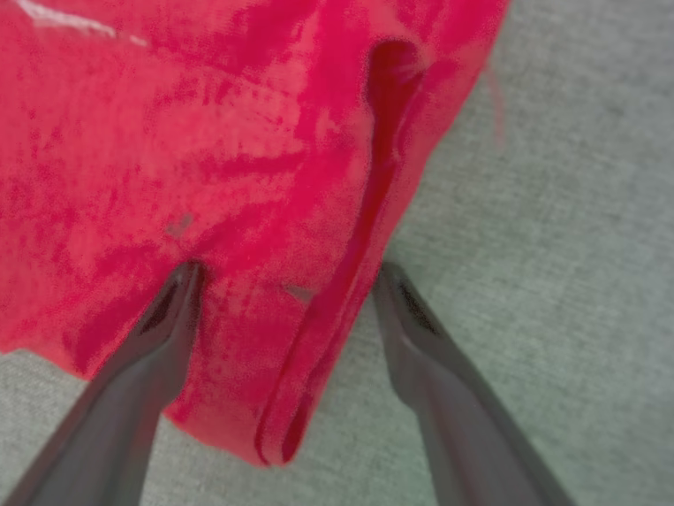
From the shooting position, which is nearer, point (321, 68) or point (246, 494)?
point (321, 68)

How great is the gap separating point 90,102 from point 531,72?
90 mm

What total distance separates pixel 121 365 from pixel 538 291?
0.083 metres

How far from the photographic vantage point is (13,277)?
3.63 inches

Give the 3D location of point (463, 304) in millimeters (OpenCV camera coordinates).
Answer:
(26, 11, 96)

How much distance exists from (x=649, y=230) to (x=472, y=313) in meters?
0.039

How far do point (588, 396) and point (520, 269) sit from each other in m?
0.033

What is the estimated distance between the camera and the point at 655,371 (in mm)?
99

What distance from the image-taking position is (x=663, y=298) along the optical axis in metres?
0.097

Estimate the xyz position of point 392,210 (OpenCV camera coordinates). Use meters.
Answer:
(0.011, -0.009, 0.091)

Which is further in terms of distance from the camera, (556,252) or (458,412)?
(556,252)

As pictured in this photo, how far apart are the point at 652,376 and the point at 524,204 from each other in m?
0.048

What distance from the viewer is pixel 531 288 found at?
0.095m

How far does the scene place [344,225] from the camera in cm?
8.8

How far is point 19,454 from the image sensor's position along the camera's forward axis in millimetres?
103

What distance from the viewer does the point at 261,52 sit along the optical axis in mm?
84

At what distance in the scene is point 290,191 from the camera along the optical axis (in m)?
0.089

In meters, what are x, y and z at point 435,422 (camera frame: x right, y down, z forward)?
(0.016, 0.028, 0.074)

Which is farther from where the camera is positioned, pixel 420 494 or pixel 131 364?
pixel 420 494

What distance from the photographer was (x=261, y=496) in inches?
4.12

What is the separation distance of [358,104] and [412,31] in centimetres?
1.7
